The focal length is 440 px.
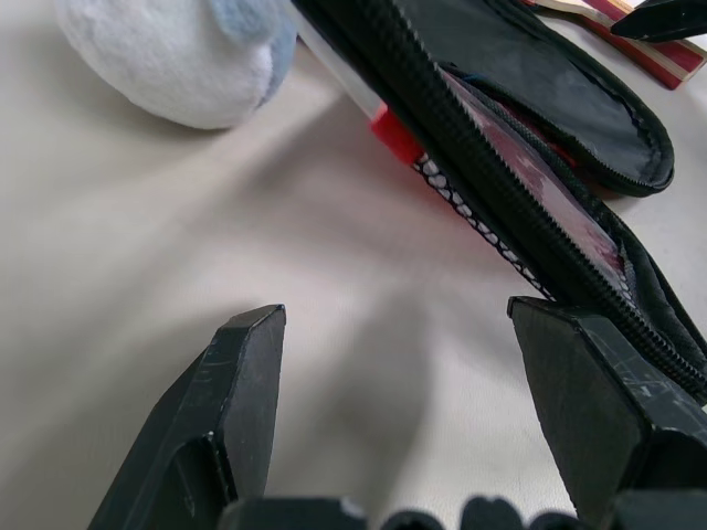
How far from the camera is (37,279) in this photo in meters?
0.100

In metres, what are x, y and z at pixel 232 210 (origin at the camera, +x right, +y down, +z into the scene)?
(-0.035, -0.017, 0.128)

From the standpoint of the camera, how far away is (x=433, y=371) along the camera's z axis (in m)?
0.120

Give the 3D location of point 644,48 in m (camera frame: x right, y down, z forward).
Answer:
(0.195, -0.147, 0.286)

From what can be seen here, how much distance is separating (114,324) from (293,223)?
56 millimetres

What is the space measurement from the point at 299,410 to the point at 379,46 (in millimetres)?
78

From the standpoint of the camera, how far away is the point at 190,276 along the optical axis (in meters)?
0.113

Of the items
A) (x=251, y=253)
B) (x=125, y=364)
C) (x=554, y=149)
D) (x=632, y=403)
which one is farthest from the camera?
(x=554, y=149)

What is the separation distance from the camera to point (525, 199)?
0.256 feet

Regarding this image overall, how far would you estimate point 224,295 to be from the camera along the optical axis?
11.3 centimetres

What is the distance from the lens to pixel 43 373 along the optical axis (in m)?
0.090

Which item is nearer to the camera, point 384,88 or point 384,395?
point 384,88

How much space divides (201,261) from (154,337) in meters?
0.024

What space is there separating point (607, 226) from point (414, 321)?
9.5cm

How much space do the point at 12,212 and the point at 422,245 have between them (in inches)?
4.49

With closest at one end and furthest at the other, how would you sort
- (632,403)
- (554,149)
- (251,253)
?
(632,403), (251,253), (554,149)

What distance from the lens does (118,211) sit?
116 mm

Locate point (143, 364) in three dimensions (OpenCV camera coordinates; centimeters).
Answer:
(-4.7, 2.2, 9.7)

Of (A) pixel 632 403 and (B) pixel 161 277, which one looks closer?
(A) pixel 632 403

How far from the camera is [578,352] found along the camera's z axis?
0.249 ft

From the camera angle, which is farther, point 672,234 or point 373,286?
point 672,234

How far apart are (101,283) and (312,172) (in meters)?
0.072

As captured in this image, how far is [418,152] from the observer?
7.8cm
